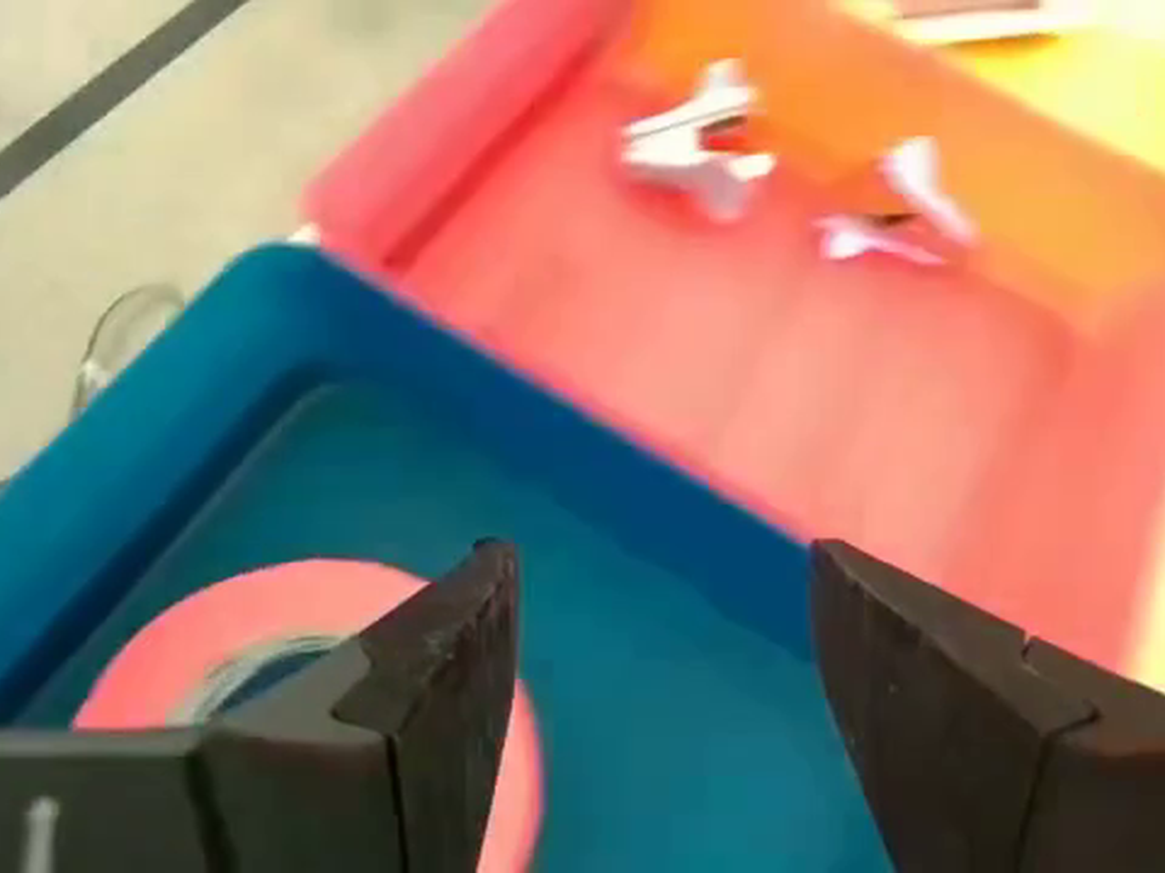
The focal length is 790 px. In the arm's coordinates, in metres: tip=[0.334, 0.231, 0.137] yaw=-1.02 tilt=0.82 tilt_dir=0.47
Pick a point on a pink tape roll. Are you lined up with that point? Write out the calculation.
Pink tape roll: at (304, 597)
Spot straight below the gripper: (597, 718)
Offset right in the image ≈ -0.083 m
Offset up in the image ≈ 0.026 m
Image right, in the arm's axes = (cos(yaw), sin(yaw)) = (cos(-1.02), sin(-1.02)) = (0.523, -0.852)
Image up, in the arm's axes = (-sin(yaw), cos(yaw)) = (0.852, 0.523)
Move = offset right × image right + offset up × image up = -0.083 × (0.523, -0.852) + 0.026 × (0.852, 0.523) = (-0.021, 0.084) m
New position = tip + move = (0.334, 0.231) + (-0.021, 0.084) = (0.313, 0.315) m
Length of the move = √((-0.021)² + 0.084²) = 0.087 m
Lined up (within 0.02 m)? 0.087 ≥ 0.02, so no
